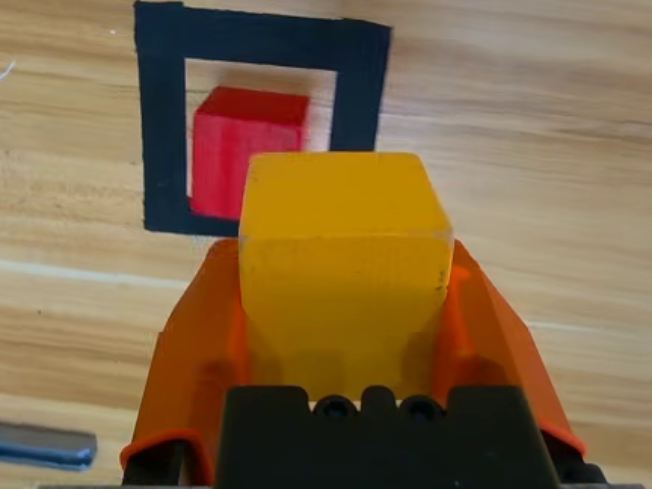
closest to cam between the spot at (129, 23) and the spot at (190, 470)?
The spot at (190, 470).

What distance separates the spot at (319, 480) from the camera (inches)? Roughly is fine. Say it as you would aloud.
Three inches.

What's the spatial distance between the spot at (189, 61) and the spot at (190, 470) (inches)? Roughly is fine. Say it as you would aloud.
Seven inches.

Work out how far the spot at (227, 364) is from the camera's viewpoint. [inches] Roughly is fine. Say it as you would aloud.
Four inches.

Find the depth of the spot at (391, 55). [inches] Roughly is fine. Say it as you would aloud.
Nine inches.

How far does the spot at (189, 61) lie from the point of view of this shot (inches)? Roughly is fine. Say it as you would aloud.
Nine inches.

